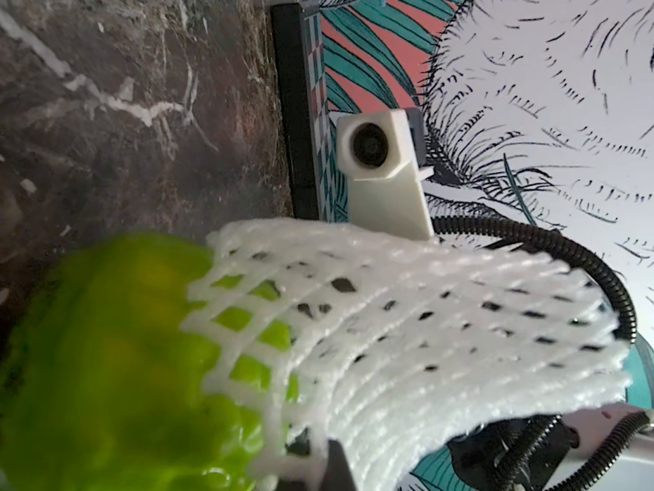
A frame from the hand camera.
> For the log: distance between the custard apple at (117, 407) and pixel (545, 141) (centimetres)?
Roughly 67.2 centimetres
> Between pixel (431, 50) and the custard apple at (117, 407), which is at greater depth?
Pixel (431, 50)
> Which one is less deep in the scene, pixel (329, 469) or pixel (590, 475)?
Pixel (329, 469)
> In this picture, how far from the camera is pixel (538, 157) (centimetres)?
Roughly 65.7 centimetres
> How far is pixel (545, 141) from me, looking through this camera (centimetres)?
Roughly 65.2 centimetres
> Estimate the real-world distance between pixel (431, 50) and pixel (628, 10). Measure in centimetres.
Roughly 25.4 centimetres
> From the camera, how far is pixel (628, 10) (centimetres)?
Roughly 60.7 centimetres
